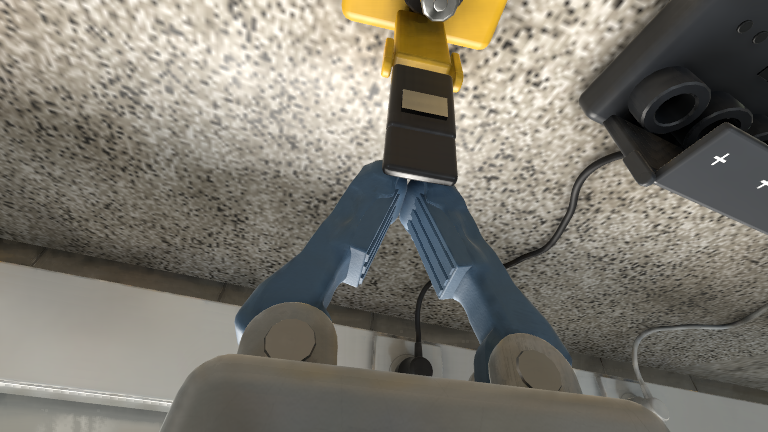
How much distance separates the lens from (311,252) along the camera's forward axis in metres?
0.083

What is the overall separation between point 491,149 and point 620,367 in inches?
21.67

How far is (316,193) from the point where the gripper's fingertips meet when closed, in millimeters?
190

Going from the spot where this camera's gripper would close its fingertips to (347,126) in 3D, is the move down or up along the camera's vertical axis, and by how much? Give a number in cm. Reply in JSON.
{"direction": "up", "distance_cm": 5.5}

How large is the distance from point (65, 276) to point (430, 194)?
15.89 inches

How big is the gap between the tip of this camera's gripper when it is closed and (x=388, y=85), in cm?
12.4

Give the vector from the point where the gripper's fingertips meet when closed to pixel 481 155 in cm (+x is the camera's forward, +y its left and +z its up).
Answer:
(13.8, -6.8, 3.6)

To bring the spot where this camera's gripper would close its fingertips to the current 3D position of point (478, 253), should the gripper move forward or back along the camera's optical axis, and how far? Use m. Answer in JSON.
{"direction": "back", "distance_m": 0.029}

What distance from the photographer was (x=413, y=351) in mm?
395

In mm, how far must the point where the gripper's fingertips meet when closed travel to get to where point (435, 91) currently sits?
38

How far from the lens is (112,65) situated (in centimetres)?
22.0

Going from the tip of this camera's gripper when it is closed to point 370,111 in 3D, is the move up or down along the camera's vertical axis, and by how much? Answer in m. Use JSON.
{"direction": "up", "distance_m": 0.063}

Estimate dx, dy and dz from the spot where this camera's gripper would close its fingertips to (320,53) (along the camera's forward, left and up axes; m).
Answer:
(0.086, 0.046, 0.090)

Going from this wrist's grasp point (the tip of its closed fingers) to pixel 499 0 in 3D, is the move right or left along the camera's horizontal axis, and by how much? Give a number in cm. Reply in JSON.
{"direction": "right", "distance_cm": 4.8}

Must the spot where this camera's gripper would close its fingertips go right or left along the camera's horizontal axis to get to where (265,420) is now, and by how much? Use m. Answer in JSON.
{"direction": "left", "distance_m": 0.021}

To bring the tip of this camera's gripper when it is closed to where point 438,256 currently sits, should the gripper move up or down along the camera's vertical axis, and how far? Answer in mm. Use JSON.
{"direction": "down", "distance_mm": 22}

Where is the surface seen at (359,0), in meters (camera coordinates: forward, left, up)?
(0.165, 0.012, 0.104)

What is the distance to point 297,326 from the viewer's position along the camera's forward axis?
65 mm

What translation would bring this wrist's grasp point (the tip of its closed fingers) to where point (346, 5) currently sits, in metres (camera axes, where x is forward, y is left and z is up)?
(0.045, 0.025, 0.094)

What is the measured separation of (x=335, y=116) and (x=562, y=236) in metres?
0.242
